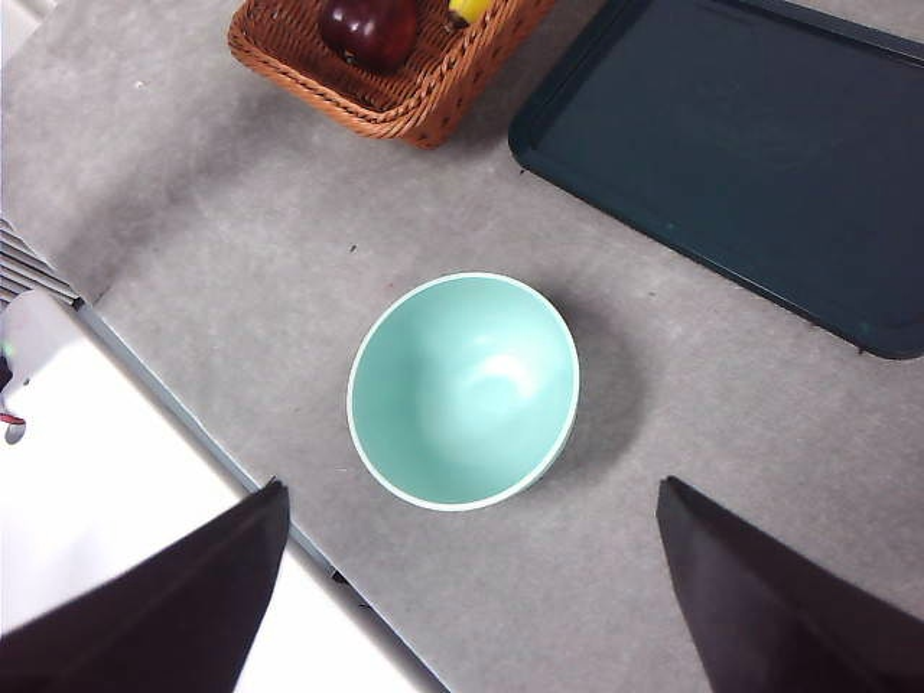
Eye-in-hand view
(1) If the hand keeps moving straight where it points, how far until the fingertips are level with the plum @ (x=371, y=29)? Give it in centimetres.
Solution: 36.1
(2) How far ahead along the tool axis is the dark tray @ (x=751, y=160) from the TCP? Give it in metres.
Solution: 0.270
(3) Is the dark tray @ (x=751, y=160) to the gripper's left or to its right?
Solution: right
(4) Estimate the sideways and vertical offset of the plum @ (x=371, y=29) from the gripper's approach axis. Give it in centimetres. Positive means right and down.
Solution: -6.5, -10.9
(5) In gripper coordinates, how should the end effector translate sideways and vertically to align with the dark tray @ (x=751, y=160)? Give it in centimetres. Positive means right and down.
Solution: 15.4, -3.6
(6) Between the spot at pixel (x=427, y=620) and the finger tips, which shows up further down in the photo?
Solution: the spot at pixel (x=427, y=620)
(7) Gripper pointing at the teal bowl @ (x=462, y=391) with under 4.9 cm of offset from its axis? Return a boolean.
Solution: false
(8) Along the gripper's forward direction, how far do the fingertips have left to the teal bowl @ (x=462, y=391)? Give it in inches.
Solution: 9.1
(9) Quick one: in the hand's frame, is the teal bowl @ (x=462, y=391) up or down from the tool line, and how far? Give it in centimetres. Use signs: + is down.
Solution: 8.7
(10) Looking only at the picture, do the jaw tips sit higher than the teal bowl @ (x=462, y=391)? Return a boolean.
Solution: false
